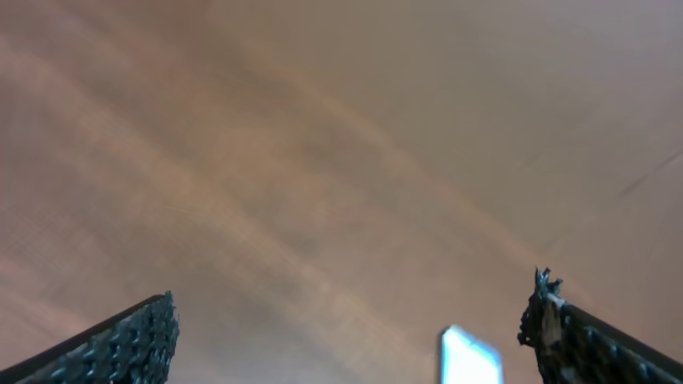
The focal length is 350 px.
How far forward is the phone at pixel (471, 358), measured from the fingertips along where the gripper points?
19.1 cm from the fingertips.

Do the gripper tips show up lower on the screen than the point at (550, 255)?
Yes.

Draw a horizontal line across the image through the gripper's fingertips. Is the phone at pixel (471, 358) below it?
Yes.

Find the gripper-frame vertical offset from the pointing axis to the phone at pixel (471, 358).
Shift 26.1 cm down.

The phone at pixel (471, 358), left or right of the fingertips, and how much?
Probably 14.2 cm right.

